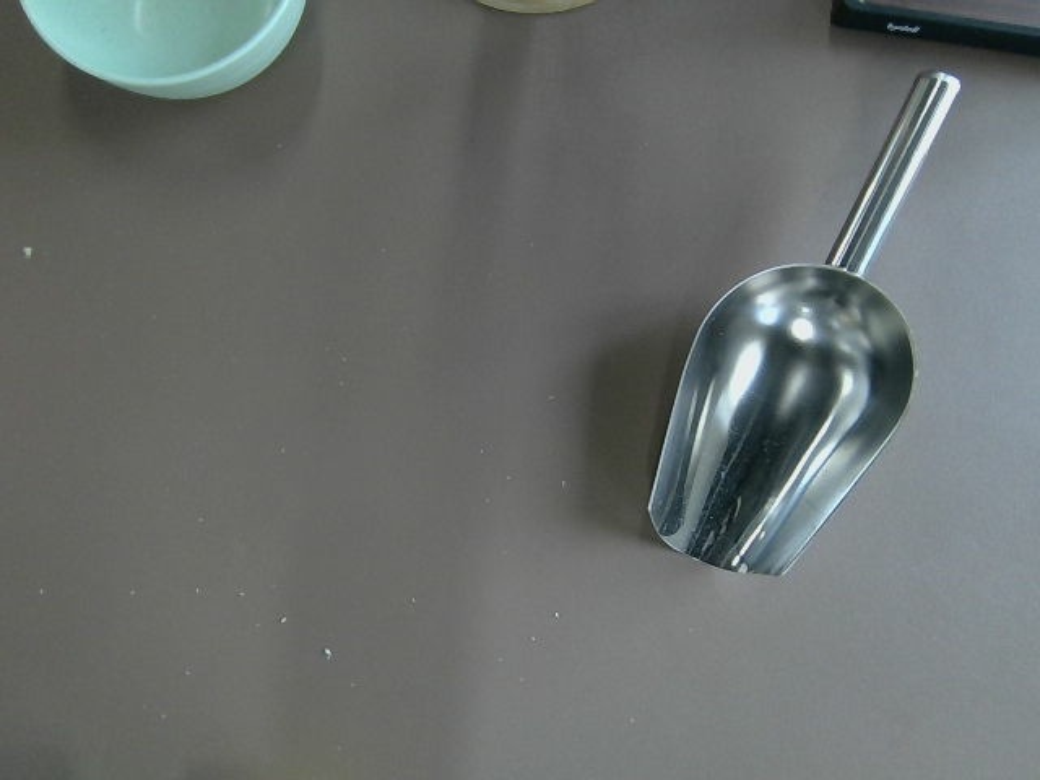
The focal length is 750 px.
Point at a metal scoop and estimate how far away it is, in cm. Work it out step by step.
Location: (792, 397)
Edges: (761, 273), (910, 385)
Size in the image = √((910 - 761)² + (385 - 273)²) = 186 px
True size ≈ 8.1 cm
Depth = focal length × true size / size in the image = 750 × 8.1 / 186 = 32.7 cm
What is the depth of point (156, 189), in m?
0.385
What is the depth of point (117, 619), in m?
0.371
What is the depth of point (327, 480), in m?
0.373
